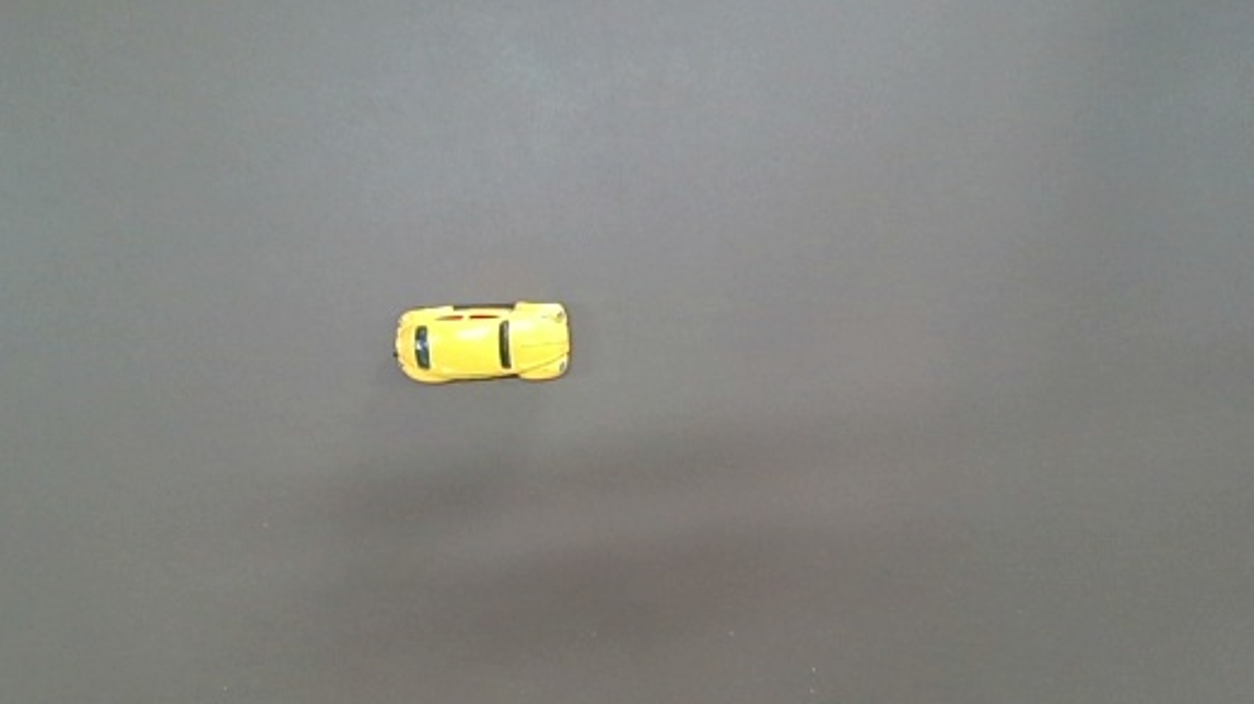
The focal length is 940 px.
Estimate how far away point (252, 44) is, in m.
0.564
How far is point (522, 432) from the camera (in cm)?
59.9
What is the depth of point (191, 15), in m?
0.561
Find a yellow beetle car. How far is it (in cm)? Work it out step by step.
Location: (464, 341)
Edges: (396, 344), (567, 340)
Size in pixels = sqrt((567 - 396)**2 + (344 - 340)**2) = 171 px
Physical size ~ 10.3 cm
Distance = focal length * physical size / size in pixels = 940 * 10.3 / 171 = 56.6 cm
